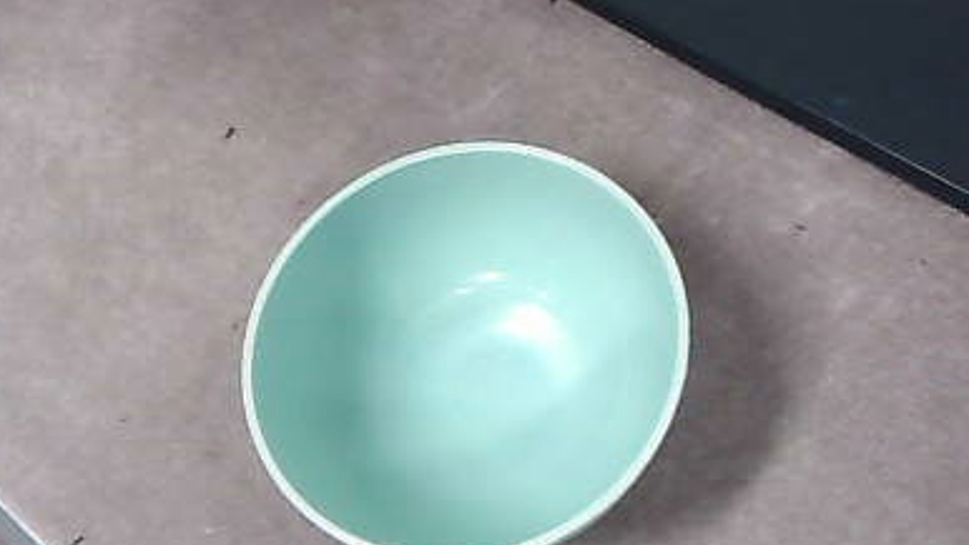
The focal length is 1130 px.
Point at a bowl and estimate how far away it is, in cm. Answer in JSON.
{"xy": [470, 350], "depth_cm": 35.6}
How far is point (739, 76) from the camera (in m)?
0.352
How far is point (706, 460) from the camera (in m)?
0.324
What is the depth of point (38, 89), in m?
0.448
